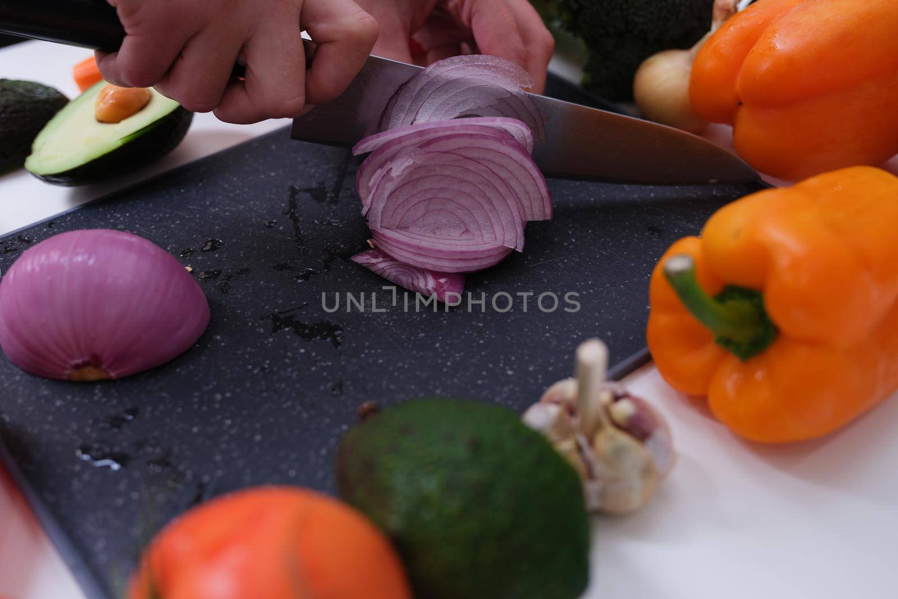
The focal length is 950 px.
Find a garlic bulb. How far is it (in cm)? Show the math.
Position in the image: (605, 435)
Opposite edges: (568, 379), (646, 501)
Size in the image = sqrt((646 - 568)^2 + (501 - 379)^2) = 145 px
True size: about 4.5 cm
Distance = focal length * true size / size in the image = 950 * 4.5 / 145 = 29.5 cm
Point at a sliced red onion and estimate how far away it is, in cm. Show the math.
Position in the image: (467, 146)
Opposite edges: (361, 143), (541, 173)
Size in the image = sqrt((541 - 361)^2 + (173 - 143)^2) = 182 px
True size: about 7.3 cm
Distance = focal length * true size / size in the image = 950 * 7.3 / 182 = 38.1 cm
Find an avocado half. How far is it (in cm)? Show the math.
Position in the image: (104, 142)
Opposite edges: (25, 161), (192, 118)
Size in the image = sqrt((192 - 25)^2 + (161 - 118)^2) = 172 px
True size: about 7.7 cm
Distance = focal length * true size / size in the image = 950 * 7.7 / 172 = 42.5 cm
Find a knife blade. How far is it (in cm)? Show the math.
Position in the image: (560, 146)
Opposite edges: (298, 118), (758, 175)
Size in the image = sqrt((758 - 298)^2 + (175 - 118)^2) = 464 px
True size: about 20.4 cm
Distance = focal length * true size / size in the image = 950 * 20.4 / 464 = 41.8 cm
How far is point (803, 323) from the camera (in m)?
0.298
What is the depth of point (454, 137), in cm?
37.6
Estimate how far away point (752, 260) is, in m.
0.302
